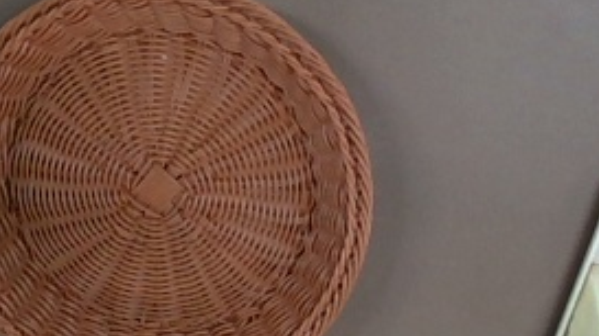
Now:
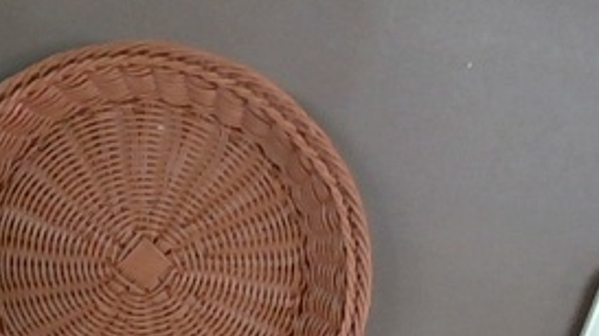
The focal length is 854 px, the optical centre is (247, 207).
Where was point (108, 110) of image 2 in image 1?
[113, 43]
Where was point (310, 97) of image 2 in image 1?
[309, 18]
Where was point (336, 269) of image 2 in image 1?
[339, 186]
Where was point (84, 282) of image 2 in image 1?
[102, 209]
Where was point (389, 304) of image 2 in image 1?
[398, 217]
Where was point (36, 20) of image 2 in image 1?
out of view
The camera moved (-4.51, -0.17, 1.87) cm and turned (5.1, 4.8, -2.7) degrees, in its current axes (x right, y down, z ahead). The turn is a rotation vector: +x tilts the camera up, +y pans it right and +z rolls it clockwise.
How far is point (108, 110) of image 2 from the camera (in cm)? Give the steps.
Match in image 1: (113, 43)
Lens distortion: small
Corrected for the turn = (113, 43) rotated by (-5.1, -4.8, 2.7) degrees = (47, 111)
Disparity in x = 47 - 108 = -61 px
Pixels from centre = 47 - 247 = -200 px
Depth = (focal length * move right - pixels from centre * move ahead) / disparity = (854 * (-4.51) - (-200) * 1.87) / (-61) = (-3851.54 - (-374)) / (-61) = -3477.54 / (-61) = 57.0 cm
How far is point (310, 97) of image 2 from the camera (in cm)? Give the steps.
Match in image 1: (309, 18)
Lens distortion: small
Corrected for the turn = (309, 18) rotated by (-5.1, -4.8, 2.7) degrees = (244, 98)
Disparity in x = 244 - 310 = -66 px
Pixels from centre = 244 - 247 = -3 px
Depth = (focal length * move right - pixels from centre * move ahead) / disparity = (854 * (-4.51) - (-3) * 1.87) / (-66) = (-3851.54 - (-5.61)) / (-66) = -3845.93 / (-66) = 58.3 cm
